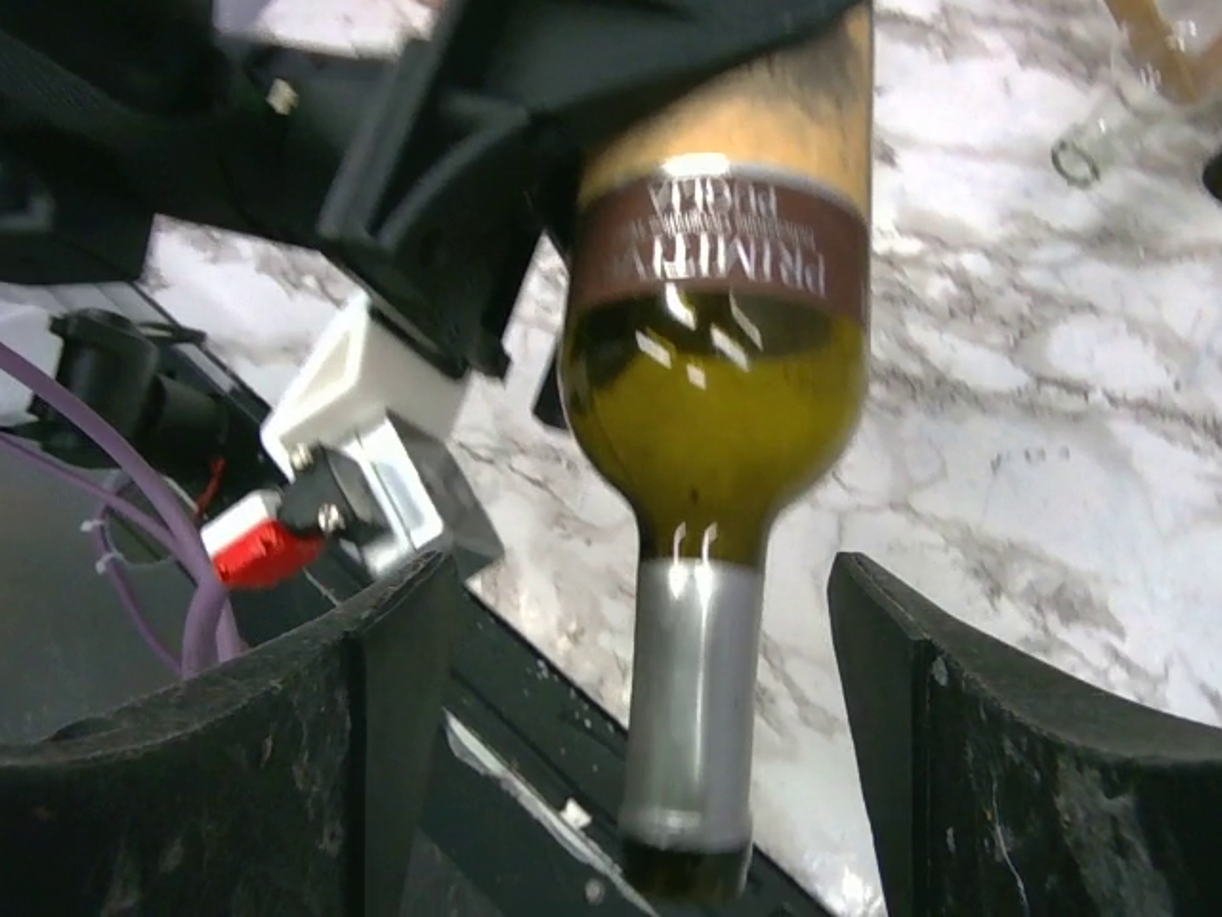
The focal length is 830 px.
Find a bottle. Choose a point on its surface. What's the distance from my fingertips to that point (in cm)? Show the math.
Where the fingertips would meet: pixel (647, 569), depth ≈ 14.9 cm
Bottle: pixel (715, 339), depth ≈ 16.9 cm
Ahead = object depth - fingertip depth = 16.9 - 14.9 = 2.0 cm
Right of the fingertips ≈ 1.3 cm
Down from the fingertips ≈ -4.4 cm
Total distance = √(ahead² + right² + down²) = √(2.0² + 1.3² + (-4.4)²) = 5.0 cm
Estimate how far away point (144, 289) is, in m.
0.662
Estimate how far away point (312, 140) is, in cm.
20.9
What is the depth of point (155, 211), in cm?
24.1
